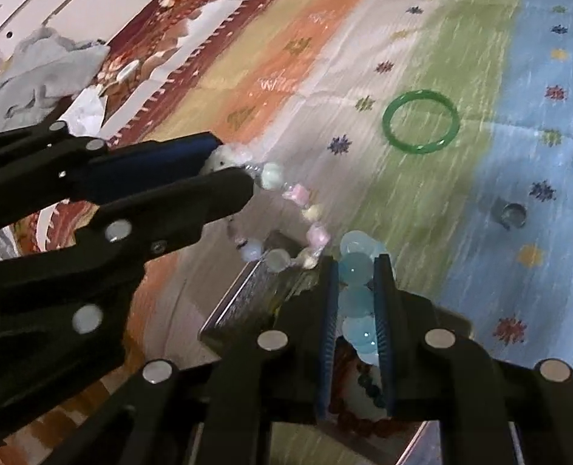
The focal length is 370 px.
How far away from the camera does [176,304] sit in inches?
12.82

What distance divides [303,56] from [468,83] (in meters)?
0.213

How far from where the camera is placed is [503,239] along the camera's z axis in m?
0.245

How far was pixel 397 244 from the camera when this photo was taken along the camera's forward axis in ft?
0.924

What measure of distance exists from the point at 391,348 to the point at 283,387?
2.6 centimetres

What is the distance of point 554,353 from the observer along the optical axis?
191mm

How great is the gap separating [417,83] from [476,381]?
35.2cm

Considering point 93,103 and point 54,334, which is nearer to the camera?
point 54,334

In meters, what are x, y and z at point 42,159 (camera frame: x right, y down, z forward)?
(-0.090, -0.022, 0.112)

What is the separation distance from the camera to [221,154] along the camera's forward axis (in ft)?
0.426

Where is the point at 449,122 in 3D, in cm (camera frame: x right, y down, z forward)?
(15.0, -10.1, 31.1)

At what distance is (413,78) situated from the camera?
35.2 cm

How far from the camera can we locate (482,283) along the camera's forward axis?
239 mm

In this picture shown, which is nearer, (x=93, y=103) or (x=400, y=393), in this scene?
(x=400, y=393)

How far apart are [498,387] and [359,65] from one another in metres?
0.402

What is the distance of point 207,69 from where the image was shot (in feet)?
1.679

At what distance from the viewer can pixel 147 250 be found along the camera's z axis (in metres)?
0.102

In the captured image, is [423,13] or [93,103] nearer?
[423,13]

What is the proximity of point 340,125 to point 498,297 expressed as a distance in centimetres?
22.4

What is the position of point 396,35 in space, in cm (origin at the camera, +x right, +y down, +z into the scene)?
(12.7, -23.8, 39.2)

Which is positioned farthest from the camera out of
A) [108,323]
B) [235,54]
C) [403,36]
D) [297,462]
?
[235,54]

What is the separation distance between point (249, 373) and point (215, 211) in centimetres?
5.9

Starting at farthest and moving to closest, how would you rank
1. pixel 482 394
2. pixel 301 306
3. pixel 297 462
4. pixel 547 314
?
1. pixel 297 462
2. pixel 547 314
3. pixel 301 306
4. pixel 482 394
